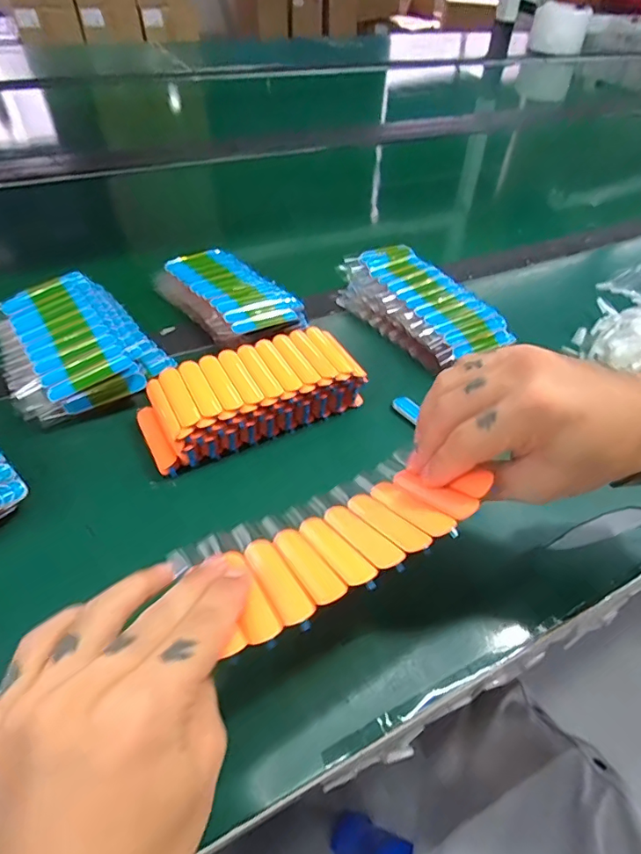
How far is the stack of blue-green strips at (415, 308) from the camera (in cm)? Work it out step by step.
Edges: (348, 258), (480, 352)
Physical size ≈ 15.9 cm
Size in pixels = √((480 − 348)² + (352 − 258)²) = 162 px
Focal length ≈ 500 px
Distance from the camera = focal length × physical size / size in pixels = 500 × 15.9 / 162 = 49.1 cm
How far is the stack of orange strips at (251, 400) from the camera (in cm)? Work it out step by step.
Edges: (140, 432), (351, 354)
Physical size ≈ 17.6 cm
Size in pixels = √((351 − 140)² + (432 − 354)²) = 225 px
Distance from the camera = focal length × physical size / size in pixels = 500 × 17.6 / 225 = 39.1 cm
